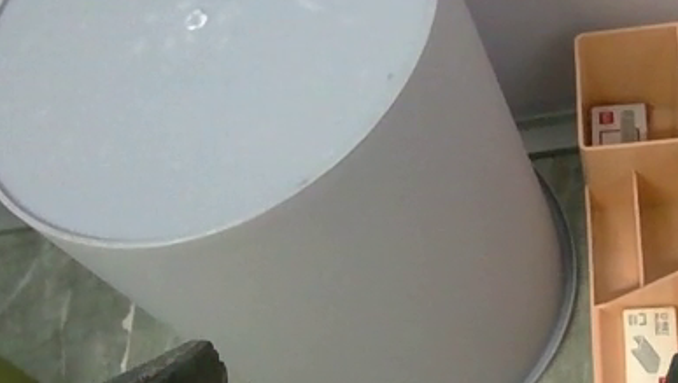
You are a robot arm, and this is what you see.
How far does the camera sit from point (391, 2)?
Around 28.1 centimeters
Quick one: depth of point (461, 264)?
Around 34.0 centimeters
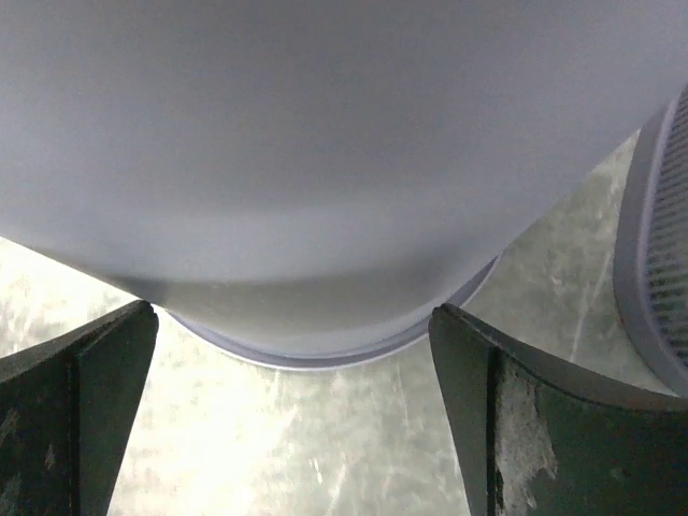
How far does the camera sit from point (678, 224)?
Around 24.2 centimeters
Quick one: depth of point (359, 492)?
Around 25.0 centimeters
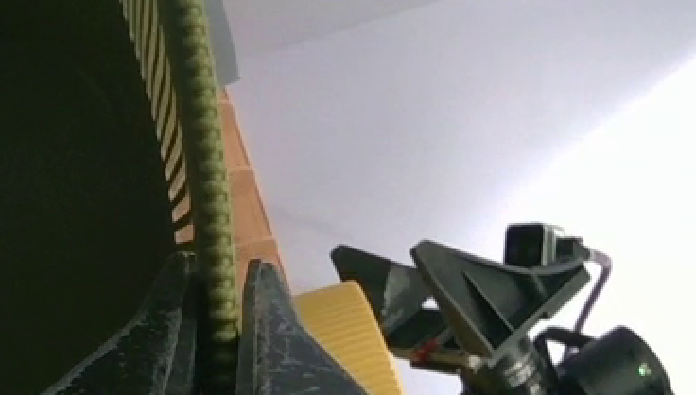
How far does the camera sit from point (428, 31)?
Around 101.1 centimeters
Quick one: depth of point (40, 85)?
Around 25.8 centimeters
